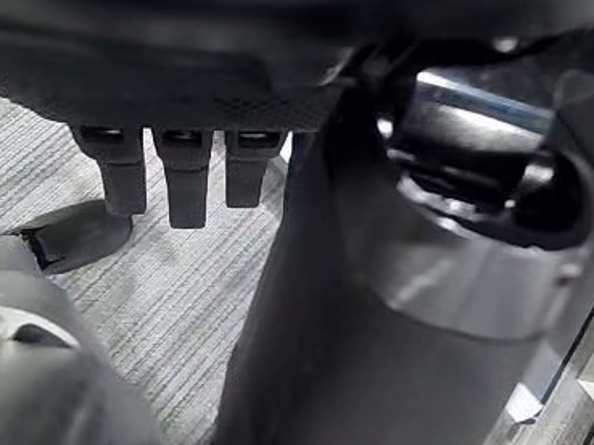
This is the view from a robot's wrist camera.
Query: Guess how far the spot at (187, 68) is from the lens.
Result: It's 6.7cm away.
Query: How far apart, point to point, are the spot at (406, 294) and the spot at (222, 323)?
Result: Approximately 58.7cm.
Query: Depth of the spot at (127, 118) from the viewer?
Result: Roughly 8.3cm.
